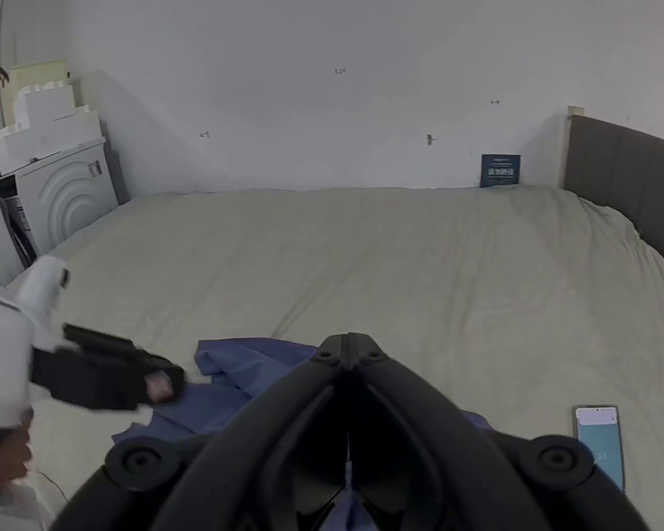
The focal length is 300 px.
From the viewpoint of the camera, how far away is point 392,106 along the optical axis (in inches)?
39.94

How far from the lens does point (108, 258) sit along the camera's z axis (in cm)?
76.9

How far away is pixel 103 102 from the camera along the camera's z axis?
1.163 m

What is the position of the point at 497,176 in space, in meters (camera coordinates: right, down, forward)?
(0.689, -0.352, 1.083)

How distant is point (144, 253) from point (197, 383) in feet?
1.757

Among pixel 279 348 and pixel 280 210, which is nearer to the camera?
pixel 279 348

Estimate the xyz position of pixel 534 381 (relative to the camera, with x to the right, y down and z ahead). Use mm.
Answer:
(292, 185, 361)

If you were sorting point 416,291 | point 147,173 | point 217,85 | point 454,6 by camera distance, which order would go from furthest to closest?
point 147,173
point 217,85
point 454,6
point 416,291

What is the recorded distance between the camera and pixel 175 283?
0.649 m

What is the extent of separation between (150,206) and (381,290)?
1.074 meters

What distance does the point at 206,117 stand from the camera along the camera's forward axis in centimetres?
114.8

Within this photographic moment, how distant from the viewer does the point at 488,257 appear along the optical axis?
0.628 metres

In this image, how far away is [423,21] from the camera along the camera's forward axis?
810mm

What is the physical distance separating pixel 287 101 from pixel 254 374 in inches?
40.67

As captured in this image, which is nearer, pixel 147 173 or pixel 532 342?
pixel 532 342

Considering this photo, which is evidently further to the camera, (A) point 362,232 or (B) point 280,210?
(B) point 280,210

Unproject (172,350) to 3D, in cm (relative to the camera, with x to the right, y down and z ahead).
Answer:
(-28.1, 16.0, 48.1)

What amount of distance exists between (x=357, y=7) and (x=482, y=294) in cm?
106.7

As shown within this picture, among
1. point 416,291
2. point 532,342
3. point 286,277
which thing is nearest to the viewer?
point 532,342

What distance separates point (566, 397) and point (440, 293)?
29.9cm

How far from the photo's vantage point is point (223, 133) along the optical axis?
3.862 ft

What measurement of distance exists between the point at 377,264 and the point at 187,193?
113.5cm

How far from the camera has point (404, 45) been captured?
877 millimetres
